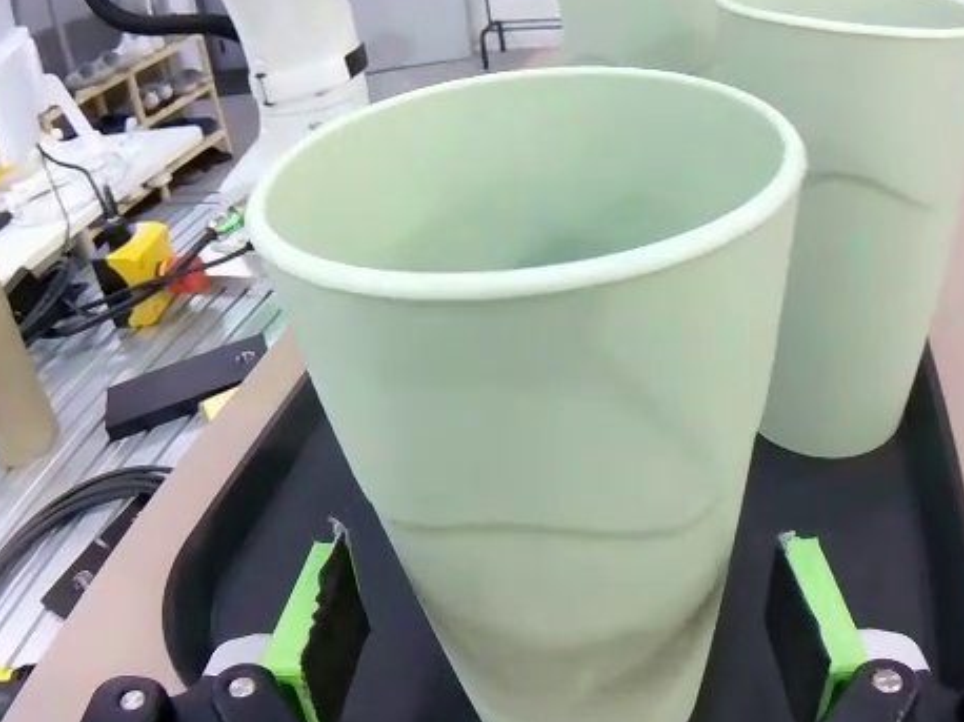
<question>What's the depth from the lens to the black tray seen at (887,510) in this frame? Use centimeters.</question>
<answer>24.5</answer>
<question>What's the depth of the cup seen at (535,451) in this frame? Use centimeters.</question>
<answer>9.8</answer>
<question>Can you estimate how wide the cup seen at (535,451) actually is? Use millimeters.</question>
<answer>69</answer>
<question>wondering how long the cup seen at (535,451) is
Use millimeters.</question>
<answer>124</answer>
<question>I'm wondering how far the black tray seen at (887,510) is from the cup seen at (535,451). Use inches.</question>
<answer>7.6</answer>
